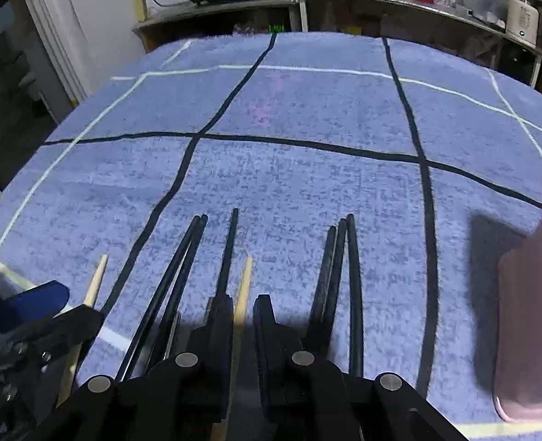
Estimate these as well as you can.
**Question:** What depth would a depth sensor at the camera report for pixel <449, 295> (meters)? Round it. Reply in plain English.
**Answer:** The camera is separated from pixel <449, 295> by 0.12 m.

**Question:** What depth would a depth sensor at the camera report for pixel <402, 169> (meters)? Round it. Reply in plain English.
**Answer:** The camera is separated from pixel <402, 169> by 0.17 m.

**Question:** What depth would a depth sensor at the camera report for pixel <239, 367> (meters)? Round it. Reply in plain English.
**Answer:** The camera is separated from pixel <239, 367> by 0.11 m.

**Question:** What depth would a depth sensor at the camera report for pixel <4, 247> (meters)? Round it. Reply in plain English.
**Answer:** The camera is separated from pixel <4, 247> by 0.16 m.

**Question:** What depth would a depth sensor at the camera report for pixel <279, 229> (meters)? Round it. Reply in plain English.
**Answer:** The camera is separated from pixel <279, 229> by 0.15 m.

